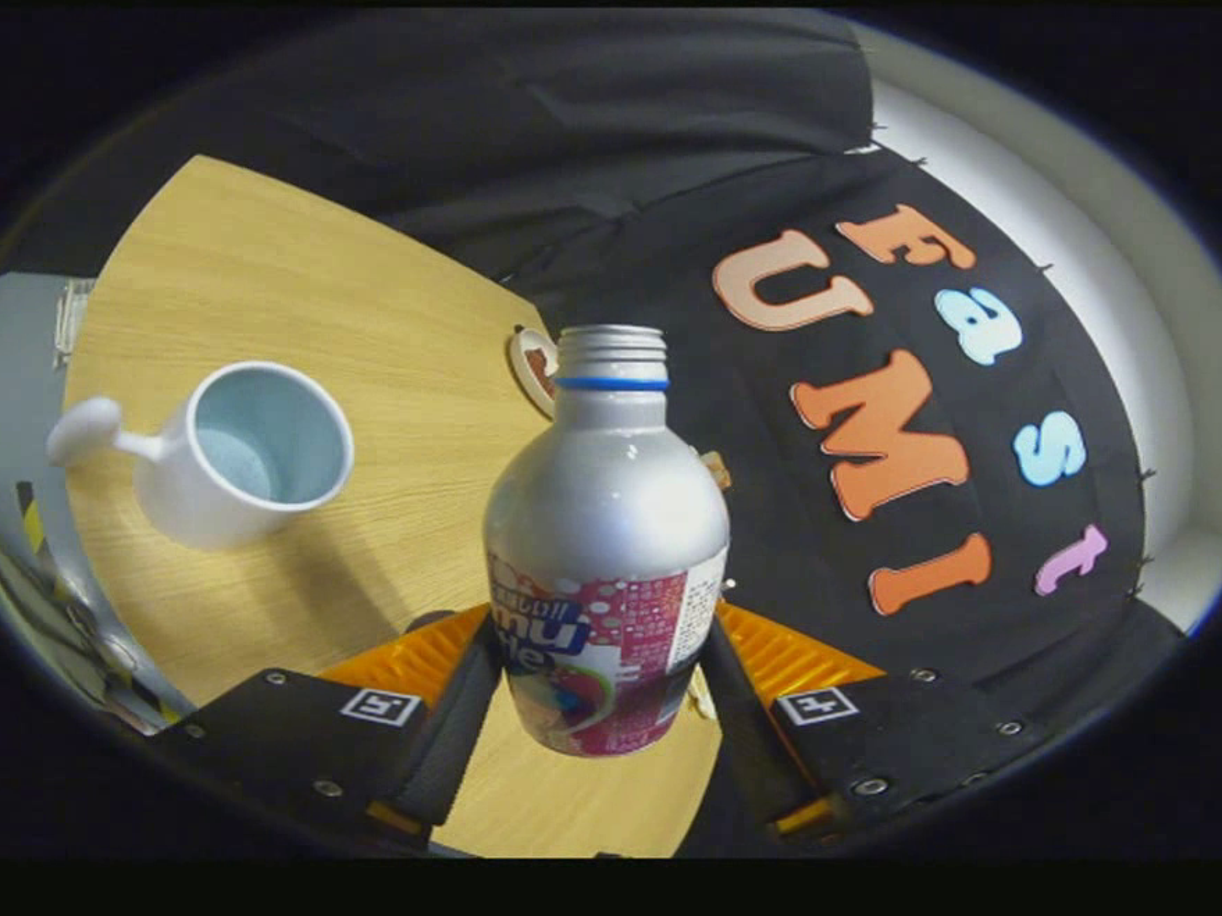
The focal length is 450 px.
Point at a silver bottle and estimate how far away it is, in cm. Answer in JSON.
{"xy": [605, 519], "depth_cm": 9.9}
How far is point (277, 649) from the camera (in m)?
0.176
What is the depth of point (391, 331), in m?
0.426
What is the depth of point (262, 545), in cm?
20.4
